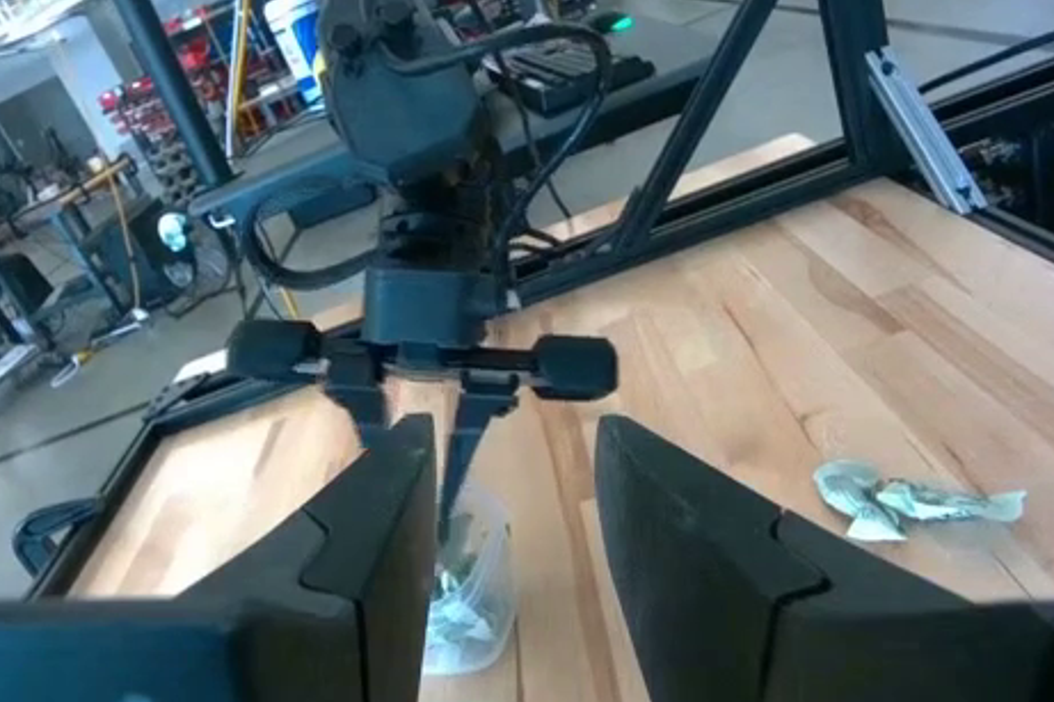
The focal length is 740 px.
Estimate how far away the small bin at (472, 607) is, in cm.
35.3
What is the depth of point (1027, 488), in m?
0.325
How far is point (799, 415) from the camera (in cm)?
42.2
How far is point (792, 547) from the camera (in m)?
0.066
